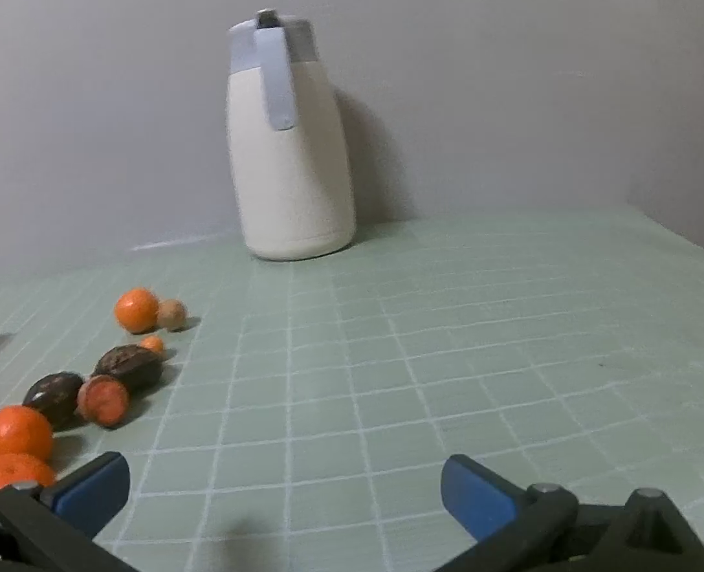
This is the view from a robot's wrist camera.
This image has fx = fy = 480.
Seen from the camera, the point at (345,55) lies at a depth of 58.6 cm.
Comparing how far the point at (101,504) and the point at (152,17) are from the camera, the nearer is the point at (101,504).
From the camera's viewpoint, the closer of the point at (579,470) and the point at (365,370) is the point at (579,470).
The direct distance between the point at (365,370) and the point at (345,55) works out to 45.5 cm.
